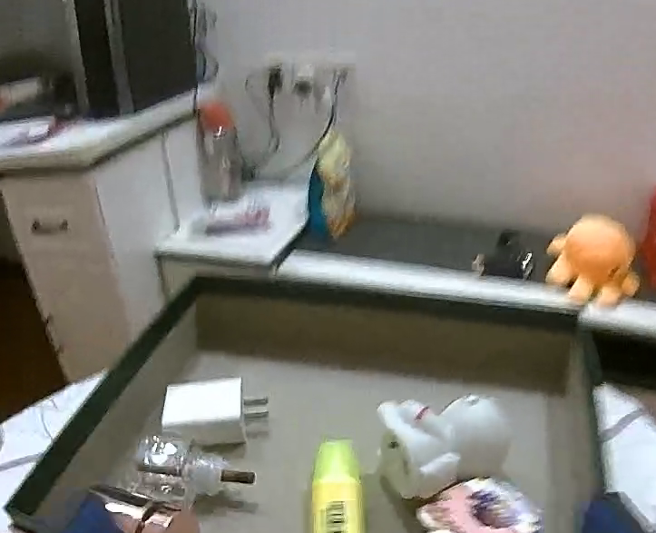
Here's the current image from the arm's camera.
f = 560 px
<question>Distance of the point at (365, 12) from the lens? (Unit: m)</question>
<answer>1.22</answer>
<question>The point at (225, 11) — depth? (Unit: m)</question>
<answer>1.33</answer>
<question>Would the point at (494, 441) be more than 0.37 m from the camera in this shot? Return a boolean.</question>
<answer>false</answer>
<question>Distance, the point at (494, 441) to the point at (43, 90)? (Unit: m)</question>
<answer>1.71</answer>
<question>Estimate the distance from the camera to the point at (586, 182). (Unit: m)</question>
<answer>1.22</answer>
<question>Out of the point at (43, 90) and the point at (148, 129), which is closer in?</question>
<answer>point at (148, 129)</answer>
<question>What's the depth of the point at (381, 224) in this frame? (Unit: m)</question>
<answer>1.36</answer>
